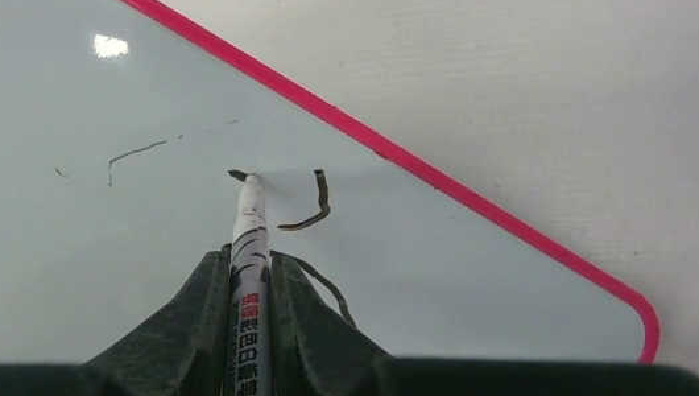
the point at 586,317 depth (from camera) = 235 millimeters.
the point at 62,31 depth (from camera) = 158 millimeters.
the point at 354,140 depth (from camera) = 192 millimeters.
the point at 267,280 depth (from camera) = 125 millimeters.
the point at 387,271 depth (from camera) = 208 millimeters.
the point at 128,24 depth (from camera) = 162 millimeters.
